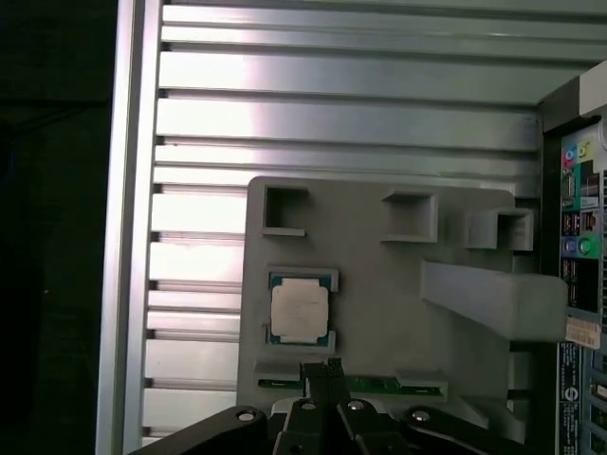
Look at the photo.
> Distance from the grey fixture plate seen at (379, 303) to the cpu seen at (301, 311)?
approximately 2.6 in
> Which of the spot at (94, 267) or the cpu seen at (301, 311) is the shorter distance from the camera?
the cpu seen at (301, 311)
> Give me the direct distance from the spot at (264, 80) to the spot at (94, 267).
approximately 41.6 in
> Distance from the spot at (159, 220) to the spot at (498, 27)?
approximately 12.9 in
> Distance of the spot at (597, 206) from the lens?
approximately 10.2 in
